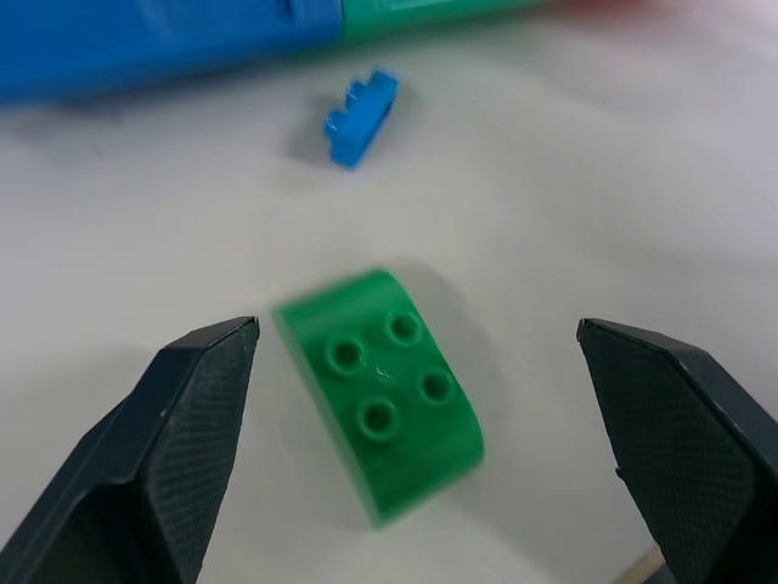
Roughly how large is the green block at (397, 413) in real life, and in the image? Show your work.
Physical size ≈ 6.2 cm
Edge pixels: (335, 287), (435, 491)
Apparent size = sqrt((435 - 335)^2 + (491 - 287)^2) = 227 px
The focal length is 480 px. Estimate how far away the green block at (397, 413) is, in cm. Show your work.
Distance = focal length * physical size / apparent size = 480 * 6.2 / 227 = 13.1 cm
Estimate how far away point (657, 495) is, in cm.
7.5
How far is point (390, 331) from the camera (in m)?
0.130
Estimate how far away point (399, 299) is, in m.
0.137
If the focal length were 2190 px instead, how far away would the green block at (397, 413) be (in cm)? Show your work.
Distance = focal length * physical size / apparent size = 2190 * 6.2 / 227 = 59.8 cm
